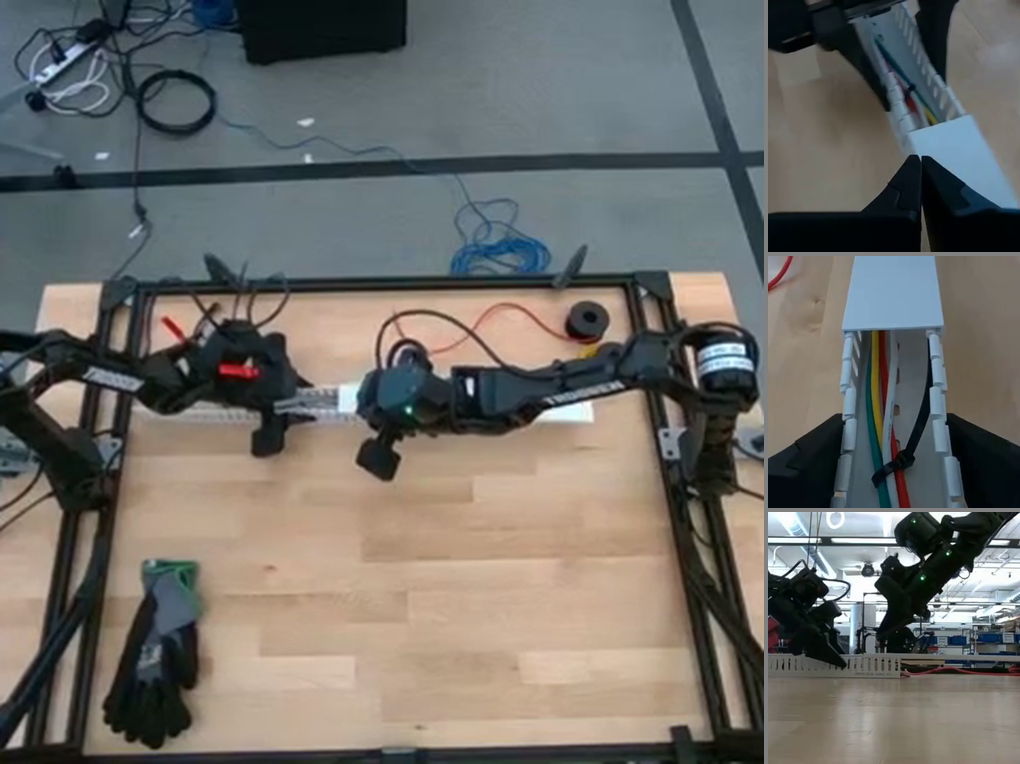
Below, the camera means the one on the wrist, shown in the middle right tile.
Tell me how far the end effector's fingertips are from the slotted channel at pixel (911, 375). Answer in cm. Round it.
5 cm
